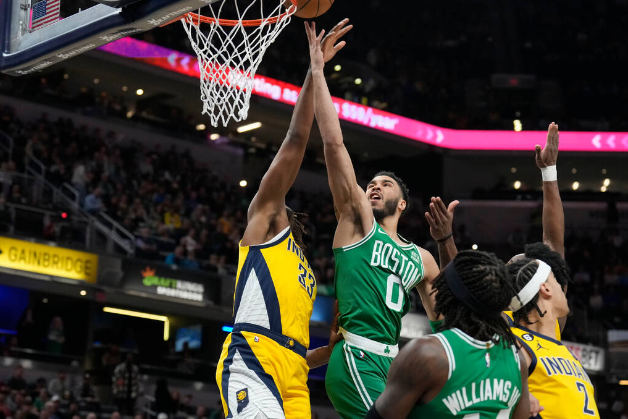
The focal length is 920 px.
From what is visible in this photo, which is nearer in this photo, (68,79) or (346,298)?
(346,298)

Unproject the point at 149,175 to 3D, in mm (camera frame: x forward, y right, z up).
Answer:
(22690, -4045, 830)

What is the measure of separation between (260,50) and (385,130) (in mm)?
21786

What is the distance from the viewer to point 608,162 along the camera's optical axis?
2936 cm

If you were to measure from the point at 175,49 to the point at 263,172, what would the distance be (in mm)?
4506

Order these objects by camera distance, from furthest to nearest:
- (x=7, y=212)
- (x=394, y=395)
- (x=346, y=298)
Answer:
(x=7, y=212) → (x=346, y=298) → (x=394, y=395)

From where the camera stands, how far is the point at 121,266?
17970 mm

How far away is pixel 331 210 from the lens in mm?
25606

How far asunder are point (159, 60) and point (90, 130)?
2.53 meters

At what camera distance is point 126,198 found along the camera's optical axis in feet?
66.1

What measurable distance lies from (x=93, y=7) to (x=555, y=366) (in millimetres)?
3019

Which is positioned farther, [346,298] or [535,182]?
[535,182]

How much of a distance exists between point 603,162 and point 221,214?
43.8ft

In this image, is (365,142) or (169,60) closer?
(169,60)

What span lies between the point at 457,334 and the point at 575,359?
125cm

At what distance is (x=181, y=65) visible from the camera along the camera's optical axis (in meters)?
23.9

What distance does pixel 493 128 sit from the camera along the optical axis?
29177 mm

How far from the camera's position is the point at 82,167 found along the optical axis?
1996 centimetres

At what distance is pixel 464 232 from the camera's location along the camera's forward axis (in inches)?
1073

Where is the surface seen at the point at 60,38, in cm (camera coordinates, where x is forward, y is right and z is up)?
(503, -138, 94)

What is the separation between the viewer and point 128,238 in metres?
19.1

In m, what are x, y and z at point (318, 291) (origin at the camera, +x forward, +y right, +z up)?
(19.54, 0.11, -1.74)

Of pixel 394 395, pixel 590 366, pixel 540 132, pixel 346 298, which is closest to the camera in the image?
pixel 394 395
